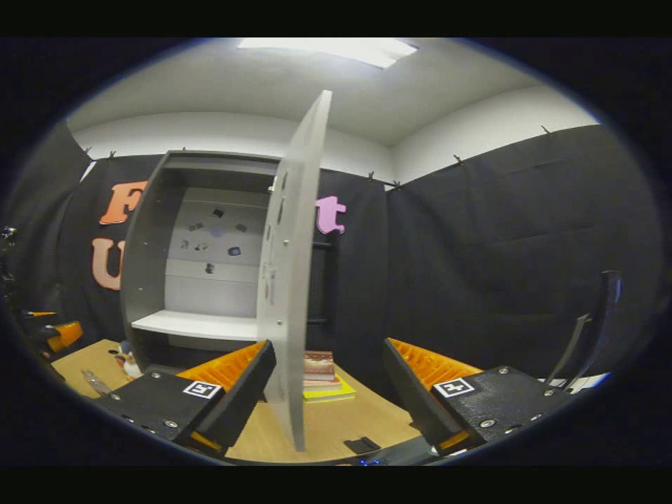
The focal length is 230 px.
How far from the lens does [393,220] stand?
1.303 m

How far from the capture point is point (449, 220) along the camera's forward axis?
993mm

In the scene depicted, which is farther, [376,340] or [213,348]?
[376,340]

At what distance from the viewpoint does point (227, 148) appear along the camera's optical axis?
179.7 cm

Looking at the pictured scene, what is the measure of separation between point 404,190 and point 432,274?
0.644 m

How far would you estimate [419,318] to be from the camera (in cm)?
99.5

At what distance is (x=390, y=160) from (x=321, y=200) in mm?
2038

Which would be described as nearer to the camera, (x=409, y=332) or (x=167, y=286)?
(x=167, y=286)

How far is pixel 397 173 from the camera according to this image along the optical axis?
255.7 cm

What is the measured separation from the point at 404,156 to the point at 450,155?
749 millimetres

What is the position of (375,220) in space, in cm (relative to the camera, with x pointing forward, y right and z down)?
(126.5, 23.0, -20.9)

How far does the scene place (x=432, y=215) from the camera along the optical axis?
109.0 cm

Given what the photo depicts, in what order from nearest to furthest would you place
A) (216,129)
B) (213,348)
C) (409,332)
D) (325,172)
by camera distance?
(213,348), (409,332), (325,172), (216,129)

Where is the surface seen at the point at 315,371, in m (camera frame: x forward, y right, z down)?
(0.661, -0.067, 0.463)

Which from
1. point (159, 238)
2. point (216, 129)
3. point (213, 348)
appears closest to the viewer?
point (159, 238)

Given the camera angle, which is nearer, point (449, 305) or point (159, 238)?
point (159, 238)

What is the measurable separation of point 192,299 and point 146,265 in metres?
0.285

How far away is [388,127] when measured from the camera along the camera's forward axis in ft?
7.801

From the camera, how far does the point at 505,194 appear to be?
2.382 feet

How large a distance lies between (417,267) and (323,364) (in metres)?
0.710

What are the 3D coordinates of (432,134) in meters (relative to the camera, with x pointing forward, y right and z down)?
(2.072, 1.132, -1.537)

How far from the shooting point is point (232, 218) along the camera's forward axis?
0.854 meters

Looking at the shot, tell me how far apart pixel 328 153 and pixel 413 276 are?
6.494 ft
